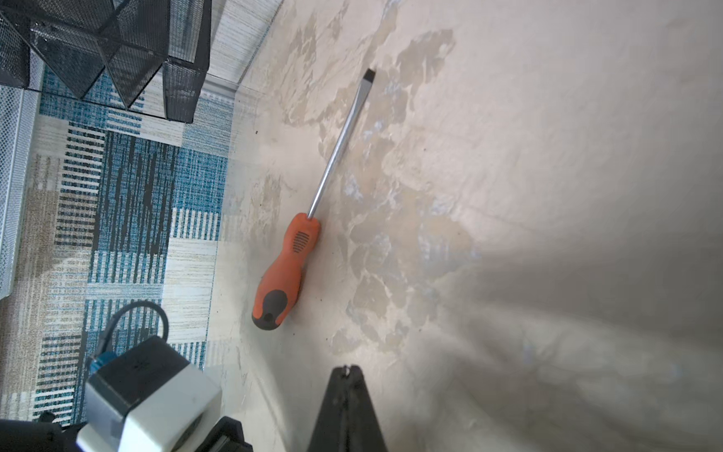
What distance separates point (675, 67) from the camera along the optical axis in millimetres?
69

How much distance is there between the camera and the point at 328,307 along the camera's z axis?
18.8 centimetres

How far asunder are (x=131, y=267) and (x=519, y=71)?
0.809 meters

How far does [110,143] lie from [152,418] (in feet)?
2.383

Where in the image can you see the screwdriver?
(296,255)

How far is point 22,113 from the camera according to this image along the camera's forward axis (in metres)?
0.479

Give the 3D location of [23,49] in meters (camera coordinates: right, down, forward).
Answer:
(-0.552, -0.269, 0.423)

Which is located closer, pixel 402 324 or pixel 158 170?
pixel 402 324

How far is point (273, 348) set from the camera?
0.267 meters

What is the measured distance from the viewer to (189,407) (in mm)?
113

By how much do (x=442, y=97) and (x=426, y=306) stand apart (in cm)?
8.5

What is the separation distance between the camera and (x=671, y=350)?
6.5cm

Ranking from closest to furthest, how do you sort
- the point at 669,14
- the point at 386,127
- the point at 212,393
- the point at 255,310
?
the point at 669,14
the point at 212,393
the point at 386,127
the point at 255,310

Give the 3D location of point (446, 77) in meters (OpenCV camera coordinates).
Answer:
(0.036, -0.061, 0.124)

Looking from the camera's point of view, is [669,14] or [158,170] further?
[158,170]

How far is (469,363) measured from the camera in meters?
0.103

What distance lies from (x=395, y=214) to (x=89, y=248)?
2.498ft

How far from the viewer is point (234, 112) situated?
0.622 m
